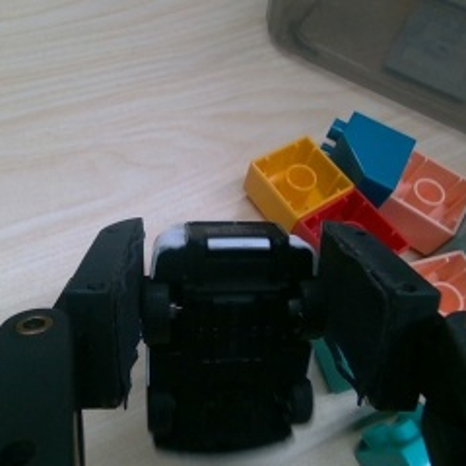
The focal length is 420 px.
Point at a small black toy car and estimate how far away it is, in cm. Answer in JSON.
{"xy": [226, 336], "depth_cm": 9.5}
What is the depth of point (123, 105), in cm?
21.6
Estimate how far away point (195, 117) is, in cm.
21.6
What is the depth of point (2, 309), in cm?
16.1
